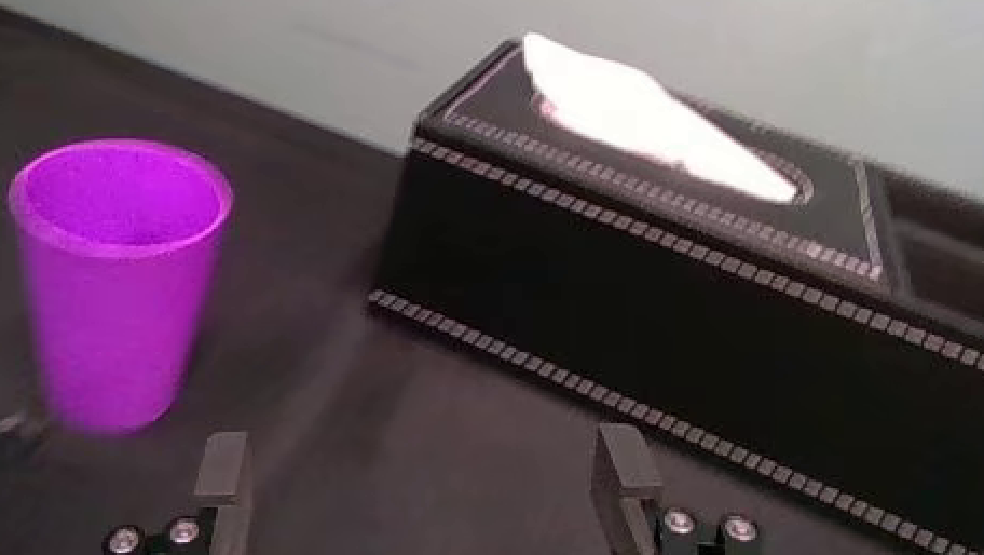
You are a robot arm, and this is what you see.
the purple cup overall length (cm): 9.5
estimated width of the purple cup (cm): 5.6
